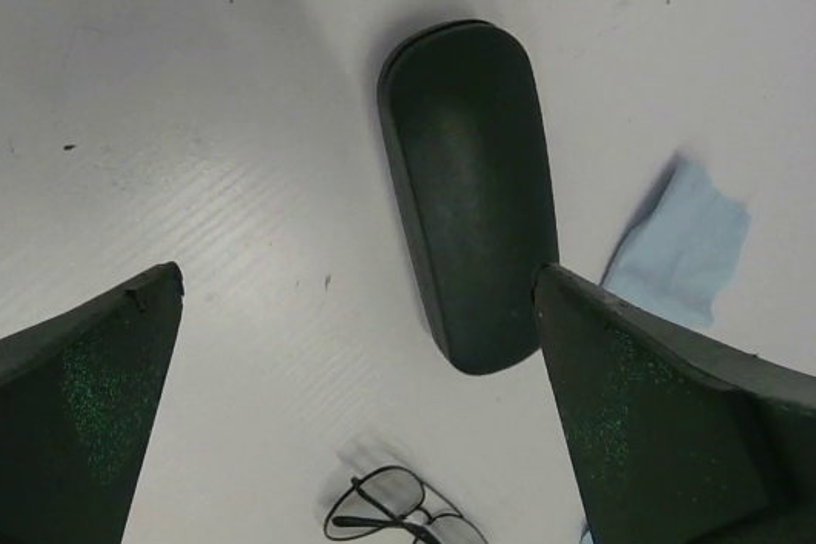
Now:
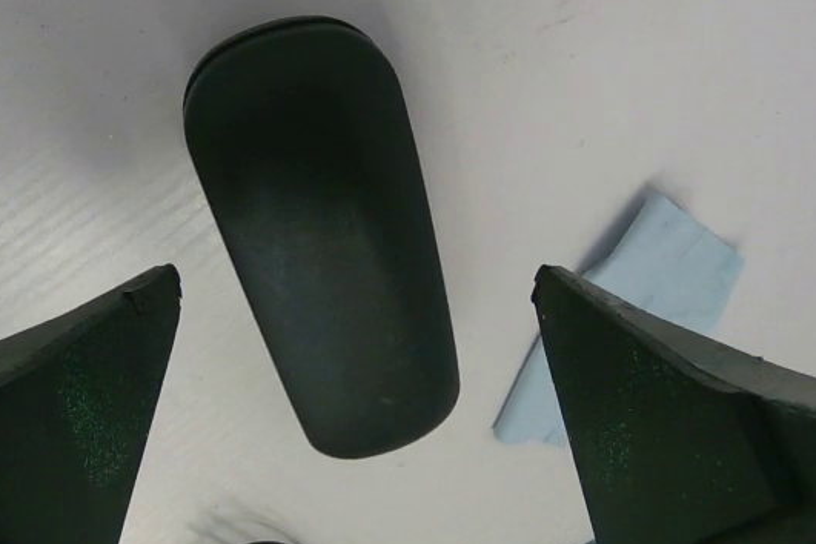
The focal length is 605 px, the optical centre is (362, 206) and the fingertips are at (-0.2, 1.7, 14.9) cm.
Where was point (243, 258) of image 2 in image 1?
[424, 197]
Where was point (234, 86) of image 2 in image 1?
[424, 68]
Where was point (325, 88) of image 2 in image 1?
[486, 68]
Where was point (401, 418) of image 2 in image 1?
[524, 332]
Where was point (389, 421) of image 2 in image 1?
[515, 335]
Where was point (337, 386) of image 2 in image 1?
[479, 302]
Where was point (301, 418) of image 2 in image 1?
[442, 340]
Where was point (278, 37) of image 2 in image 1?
[454, 32]
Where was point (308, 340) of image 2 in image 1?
[462, 261]
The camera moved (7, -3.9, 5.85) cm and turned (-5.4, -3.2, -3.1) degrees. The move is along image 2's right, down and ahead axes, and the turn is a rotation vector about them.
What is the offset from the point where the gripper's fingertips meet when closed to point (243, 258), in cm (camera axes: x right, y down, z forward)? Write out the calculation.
Same point in image 1: (424, 197)
Lens distortion: small
With the camera's turn undone = (424, 197) rotated by (5.4, 3.2, 3.1) degrees = (461, 144)
Shift in x = 461 - 243 = 218 px
Pixels from centre = 461 - 362 = 99 px
Depth = (focal length * move right - pixels from centre * move ahead) / shift = (605 * 7 - 99 * 5.85) / 218 = (4235 - 579.15) / 218 = 3655.85 / 218 = 16.8 cm
Right of the camera = (x - centre x) * depth / focal length = (243 - 362) * 16.8 / 605 = -3.3 cm
Down from the camera = (y - centre y) * depth / focal length = (258 - 206) * 16.8 / 605 = 1.4 cm
Offset = (right, down, depth) - fingertips = (-3.3, 1.4, 16.8) - (-0.2, 1.7, 14.9) = (-3.1, -0.3, 1.9) cm
Between the fingers? maybe
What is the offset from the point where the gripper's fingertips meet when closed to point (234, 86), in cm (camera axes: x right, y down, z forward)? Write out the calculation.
Same point in image 1: (424, 68)
Lens distortion: small
With the camera's turn undone = (424, 68) rotated by (5.4, 3.2, 3.1) degrees = (470, 10)
Shift in x = 470 - 234 = 236 px
Pixels from centre = 470 - 362 = 108 px
Depth = (focal length * move right - pixels from centre * move ahead) / shift = (605 * 7 - 108 * 5.85) / 236 = (4235 - 631.8) / 236 = 3603.2 / 236 = 15.3 cm
Right of the camera = (x - centre x) * depth / focal length = (234 - 362) * 15.3 / 605 = -3.2 cm
Down from the camera = (y - centre y) * depth / focal length = (86 - 206) * 15.3 / 605 = -3.0 cm
Offset = (right, down, depth) - fingertips = (-3.2, -3.0, 15.3) - (-0.2, 1.7, 14.9) = (-3.0, -4.7, 0.4) cm
Between the fingers? no
